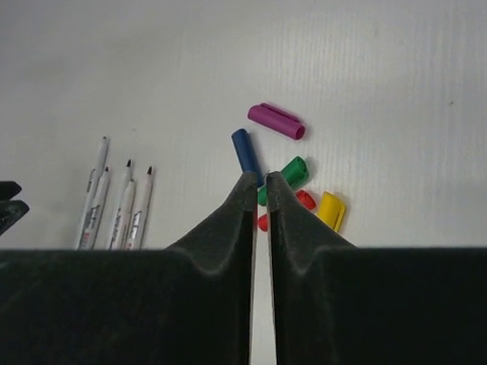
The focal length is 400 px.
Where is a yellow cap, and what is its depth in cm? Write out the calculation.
Pixel: (332, 207)
Opposite edges: (319, 208), (343, 216)
Size in pixels = √((343 − 319)² + (216 − 208)²) = 25 px
Physical size ≈ 1.5 cm
Depth = focal length × physical size ÷ size in pixels = 400 × 1.5 ÷ 25 = 24.0 cm
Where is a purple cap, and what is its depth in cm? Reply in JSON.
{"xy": [265, 114], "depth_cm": 26.5}
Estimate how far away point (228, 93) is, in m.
0.30
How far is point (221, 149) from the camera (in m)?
0.30
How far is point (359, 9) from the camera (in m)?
0.24
